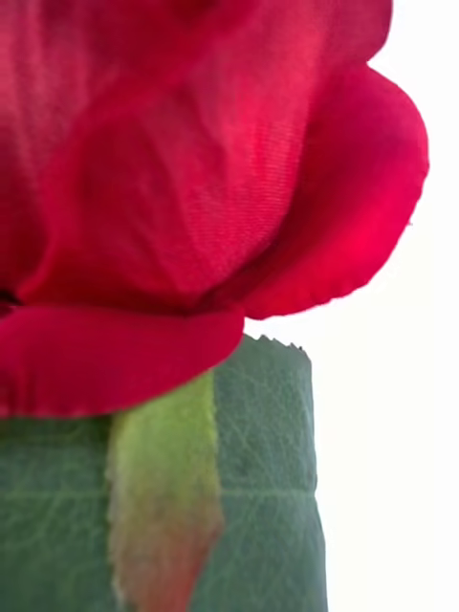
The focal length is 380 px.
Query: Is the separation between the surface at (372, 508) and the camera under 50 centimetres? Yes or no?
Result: yes
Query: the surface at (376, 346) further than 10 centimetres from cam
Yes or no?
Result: yes
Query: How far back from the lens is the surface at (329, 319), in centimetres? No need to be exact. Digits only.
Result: 23
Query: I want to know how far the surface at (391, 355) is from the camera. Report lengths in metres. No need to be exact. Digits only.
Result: 0.23
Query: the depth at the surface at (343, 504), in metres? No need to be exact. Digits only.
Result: 0.26
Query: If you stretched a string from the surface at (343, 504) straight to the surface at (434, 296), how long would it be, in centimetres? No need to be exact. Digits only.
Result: 16
